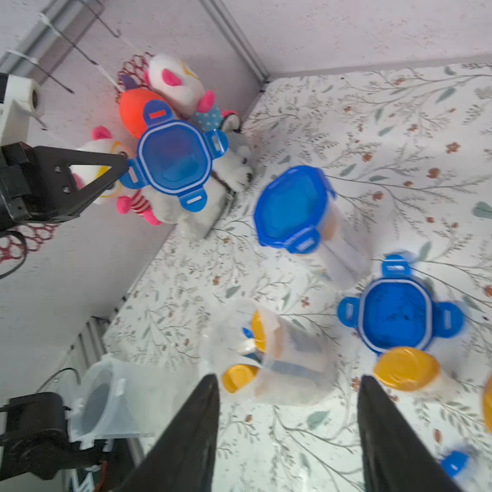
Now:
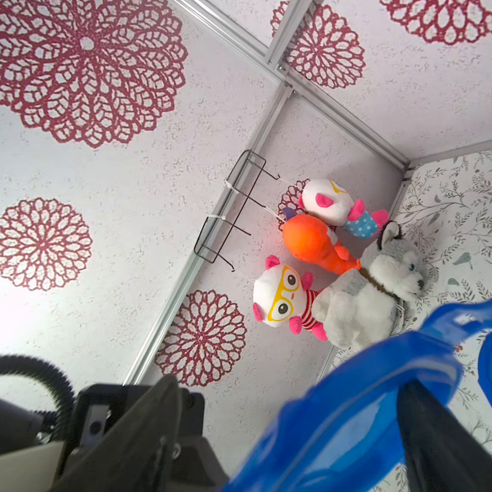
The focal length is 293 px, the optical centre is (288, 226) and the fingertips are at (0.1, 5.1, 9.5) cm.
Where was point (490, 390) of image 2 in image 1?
[258, 223]
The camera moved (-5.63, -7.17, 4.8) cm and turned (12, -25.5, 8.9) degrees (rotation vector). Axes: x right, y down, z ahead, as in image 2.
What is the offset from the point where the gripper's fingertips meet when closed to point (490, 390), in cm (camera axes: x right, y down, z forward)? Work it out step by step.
In image 1: (258, 223)
Lens distortion: small, but non-square pixels can throw off triangulation
Depth by eye ≈ 23.3 cm
Right of the camera ≈ 16.1 cm
Down from the camera ≈ 12.2 cm
From the fingertips = (right, down, depth) − fingertips = (16.1, 12.2, 23.3) − (0.1, 5.1, 9.5) = (16.0, 7.1, 13.8) cm
Is that point where the fingertips would close? no
